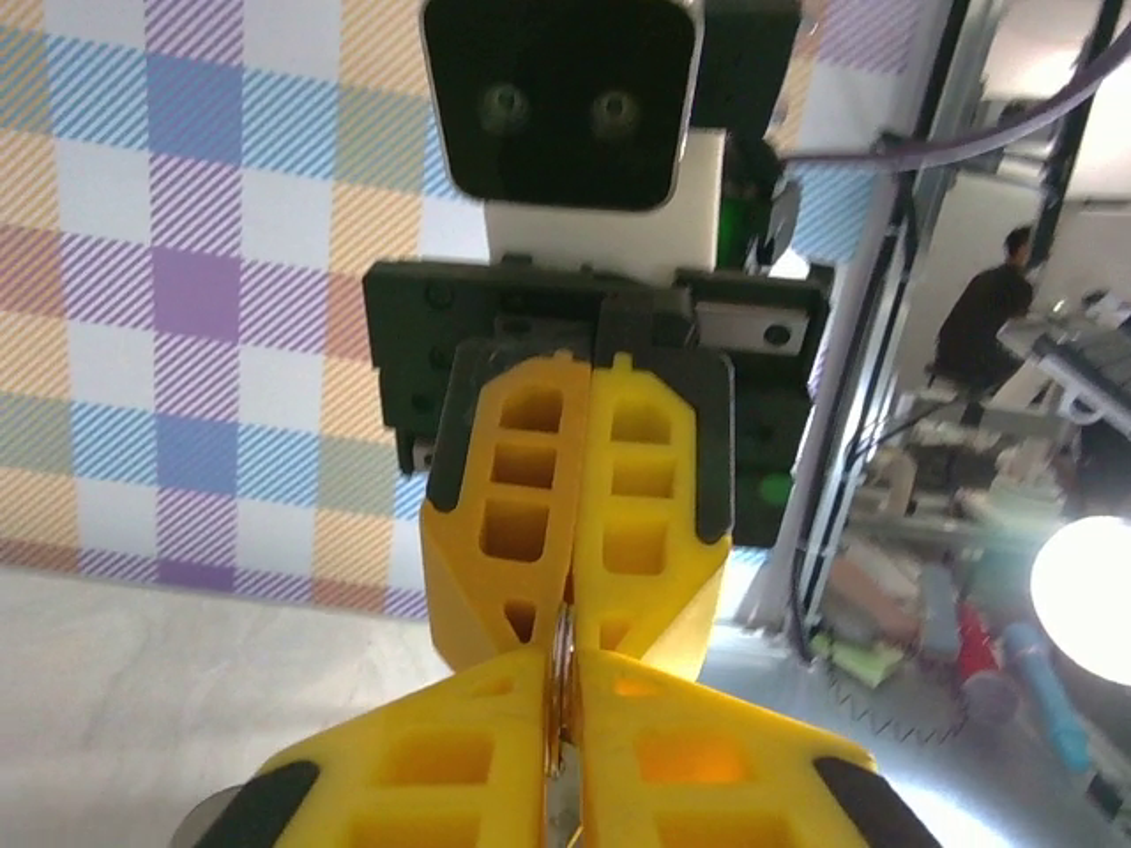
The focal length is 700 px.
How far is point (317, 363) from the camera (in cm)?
73.0
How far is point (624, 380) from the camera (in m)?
0.129
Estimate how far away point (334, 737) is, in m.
0.069
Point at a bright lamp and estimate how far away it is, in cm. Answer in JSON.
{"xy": [1082, 569], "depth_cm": 56.5}
